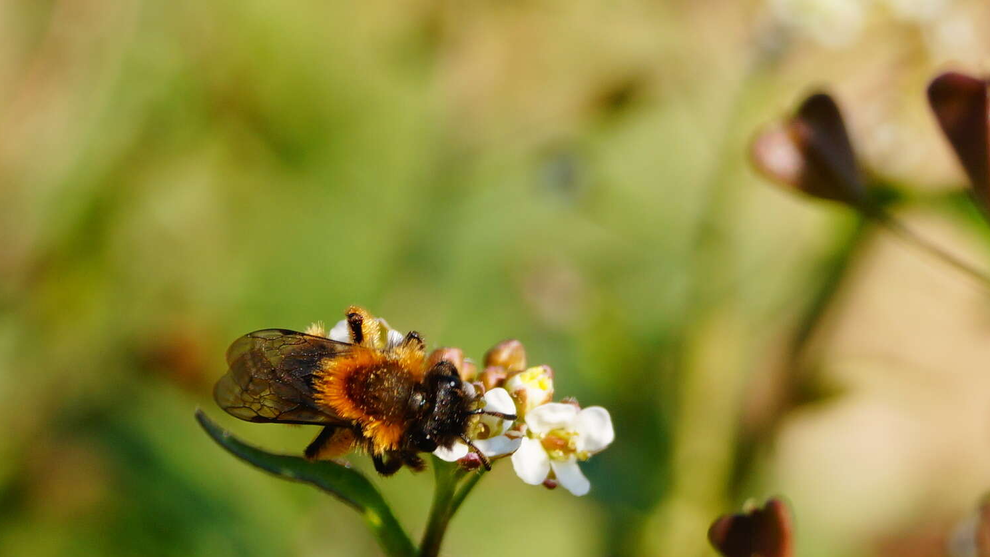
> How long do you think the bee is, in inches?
0.5 inches
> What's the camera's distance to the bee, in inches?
2.7 inches
